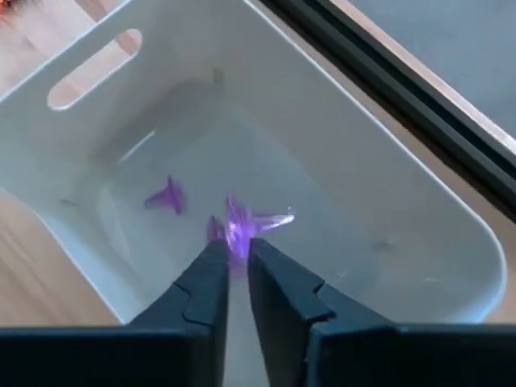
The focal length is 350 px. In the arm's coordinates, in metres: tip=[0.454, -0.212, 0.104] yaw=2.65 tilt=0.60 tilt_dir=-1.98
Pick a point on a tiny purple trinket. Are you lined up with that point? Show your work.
Tiny purple trinket: at (167, 198)
Where the gripper would land if lowered straight down: (235, 267)
Offset right in the image ≈ -0.043 m
Offset up in the image ≈ 0.042 m
Image right, in the arm's axes = (cos(yaw), sin(yaw)) = (cos(2.65), sin(2.65)) = (-0.882, 0.472)
Image up, in the arm's axes = (-sin(yaw), cos(yaw)) = (-0.472, -0.882)
Move = offset right × image right + offset up × image up = -0.043 × (-0.882, 0.472) + 0.042 × (-0.472, -0.882) = (0.018, -0.057) m
Goal = tip + move = (0.454, -0.212) + (0.018, -0.057) = (0.472, -0.269) m
Length of the move = √(0.018² + (-0.057)²) = 0.060 m
Lined up (within 0.02 m)? 0.060 ≥ 0.02, so no
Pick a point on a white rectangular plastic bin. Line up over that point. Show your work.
White rectangular plastic bin: at (219, 112)
Where the gripper would land if lowered straight down: (235, 267)
Offset right in the image ≈ -0.009 m
Offset up in the image ≈ 0.098 m
Image right, in the arm's axes = (cos(yaw), sin(yaw)) = (cos(2.65), sin(2.65)) = (-0.882, 0.472)
Image up, in the arm's axes = (-sin(yaw), cos(yaw)) = (-0.472, -0.882)
Move = offset right × image right + offset up × image up = -0.009 × (-0.882, 0.472) + 0.098 × (-0.472, -0.882) = (-0.038, -0.091) m
Goal = tip + move = (0.454, -0.212) + (-0.038, -0.091) = (0.416, -0.303) m
Length of the move = √((-0.038)² + (-0.091)²) = 0.099 m
Lined up already (within 0.02 m)? 0.099 ≥ 0.02, so no
